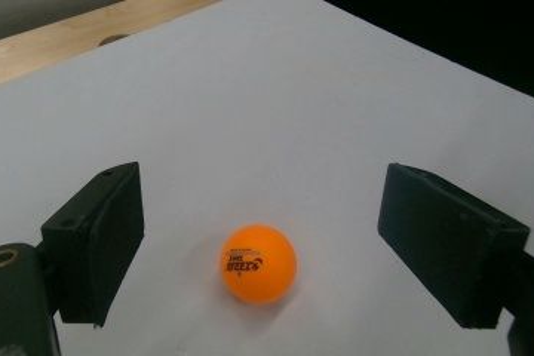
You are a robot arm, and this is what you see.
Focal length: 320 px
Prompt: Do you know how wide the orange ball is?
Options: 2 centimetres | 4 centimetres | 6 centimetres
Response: 4 centimetres

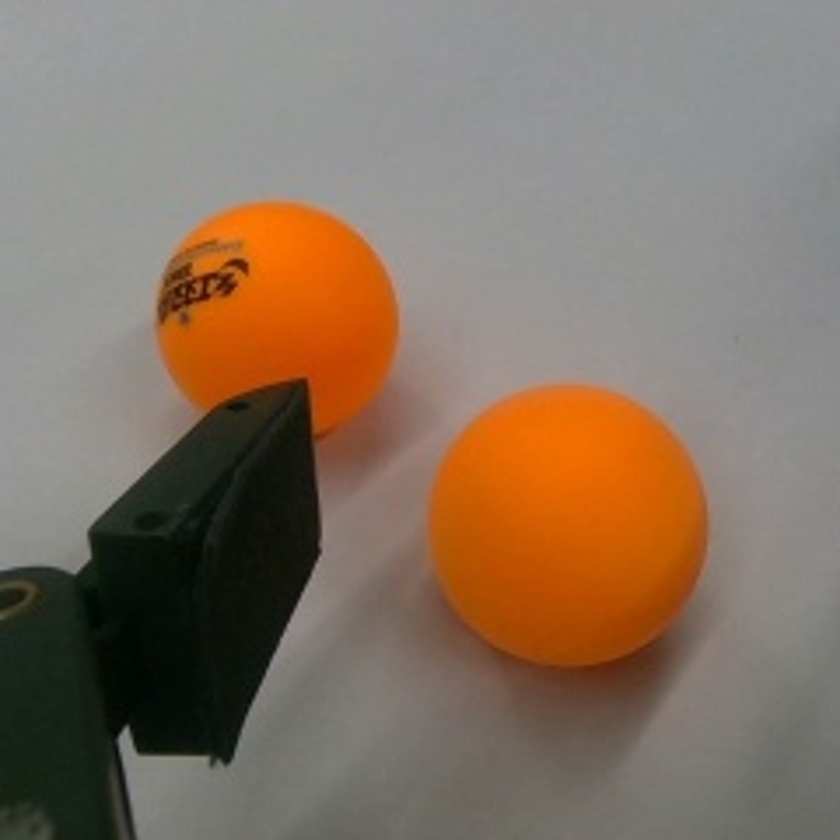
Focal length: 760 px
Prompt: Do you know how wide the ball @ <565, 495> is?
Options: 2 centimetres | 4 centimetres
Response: 4 centimetres

